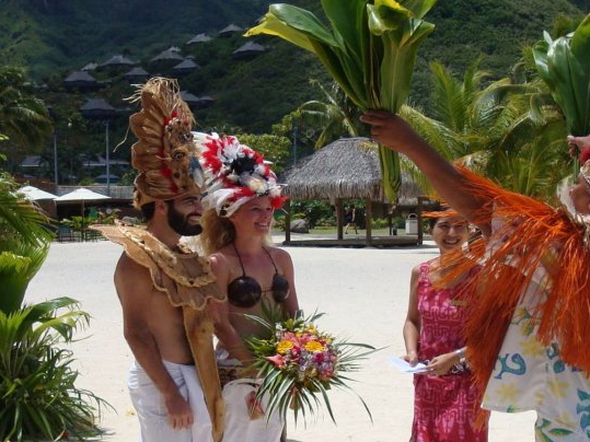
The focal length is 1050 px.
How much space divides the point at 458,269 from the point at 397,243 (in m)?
32.4

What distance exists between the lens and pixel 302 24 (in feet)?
11.0

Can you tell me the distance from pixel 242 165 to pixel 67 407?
11.7 feet

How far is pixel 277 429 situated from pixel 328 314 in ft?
33.7

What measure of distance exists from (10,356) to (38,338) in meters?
0.42

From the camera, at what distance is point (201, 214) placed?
5.07 metres

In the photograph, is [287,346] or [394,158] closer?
[394,158]

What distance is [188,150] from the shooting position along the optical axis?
498 centimetres

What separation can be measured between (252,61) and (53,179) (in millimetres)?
17653

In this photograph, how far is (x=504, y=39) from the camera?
66730mm

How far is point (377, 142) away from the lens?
3552 mm

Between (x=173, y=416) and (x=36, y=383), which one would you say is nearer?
(x=173, y=416)

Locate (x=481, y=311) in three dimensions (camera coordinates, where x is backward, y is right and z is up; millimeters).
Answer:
(-3711, 647, -317)

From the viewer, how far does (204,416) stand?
483 centimetres

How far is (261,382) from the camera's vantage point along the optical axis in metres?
4.71

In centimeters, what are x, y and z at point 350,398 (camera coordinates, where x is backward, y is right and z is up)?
(-955, 50, -162)

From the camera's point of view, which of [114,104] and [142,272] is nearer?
[142,272]

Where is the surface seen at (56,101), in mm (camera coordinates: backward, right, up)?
(-69441, -15886, 7979)

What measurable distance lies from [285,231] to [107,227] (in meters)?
35.5

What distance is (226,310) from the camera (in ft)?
16.3

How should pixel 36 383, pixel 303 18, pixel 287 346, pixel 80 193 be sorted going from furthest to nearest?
pixel 80 193 → pixel 36 383 → pixel 287 346 → pixel 303 18

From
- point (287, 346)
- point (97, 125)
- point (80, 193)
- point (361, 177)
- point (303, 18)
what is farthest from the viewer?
point (97, 125)

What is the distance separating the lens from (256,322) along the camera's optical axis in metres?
4.94
